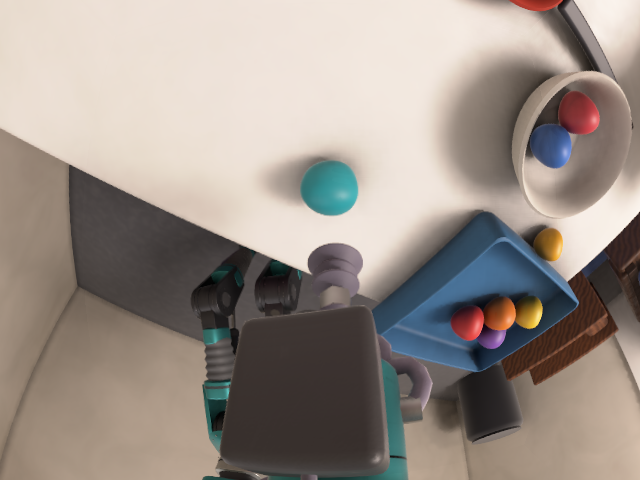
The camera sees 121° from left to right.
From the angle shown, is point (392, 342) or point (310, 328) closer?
point (310, 328)

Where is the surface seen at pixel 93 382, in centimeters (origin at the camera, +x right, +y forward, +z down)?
(-127.4, 123.4, 80.1)

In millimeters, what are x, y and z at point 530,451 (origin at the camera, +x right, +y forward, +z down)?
(1758, 1651, 1767)

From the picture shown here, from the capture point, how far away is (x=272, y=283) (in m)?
0.749

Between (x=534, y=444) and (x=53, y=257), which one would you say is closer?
(x=53, y=257)

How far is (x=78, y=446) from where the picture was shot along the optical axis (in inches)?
37.25

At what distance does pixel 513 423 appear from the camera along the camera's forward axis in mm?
1673

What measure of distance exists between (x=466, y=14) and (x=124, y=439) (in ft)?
6.323

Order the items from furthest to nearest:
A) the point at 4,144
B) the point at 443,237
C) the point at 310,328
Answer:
the point at 4,144 > the point at 443,237 > the point at 310,328

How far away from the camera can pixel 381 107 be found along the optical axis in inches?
6.16

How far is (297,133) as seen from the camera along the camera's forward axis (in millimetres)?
168

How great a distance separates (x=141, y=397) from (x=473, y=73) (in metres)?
1.919

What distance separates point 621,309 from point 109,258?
3498 millimetres

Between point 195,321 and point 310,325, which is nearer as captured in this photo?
point 310,325

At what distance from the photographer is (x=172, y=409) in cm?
141.3

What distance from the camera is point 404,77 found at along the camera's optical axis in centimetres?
14.4

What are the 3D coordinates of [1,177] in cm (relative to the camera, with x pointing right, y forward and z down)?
(-99.6, 55.2, -19.5)

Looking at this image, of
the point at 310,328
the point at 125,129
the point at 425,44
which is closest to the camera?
the point at 310,328

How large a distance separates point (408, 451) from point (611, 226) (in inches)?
99.29

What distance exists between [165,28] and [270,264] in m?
0.761

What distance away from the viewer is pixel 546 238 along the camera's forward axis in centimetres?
19.6

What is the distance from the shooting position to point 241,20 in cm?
12.4

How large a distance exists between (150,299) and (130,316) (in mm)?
290
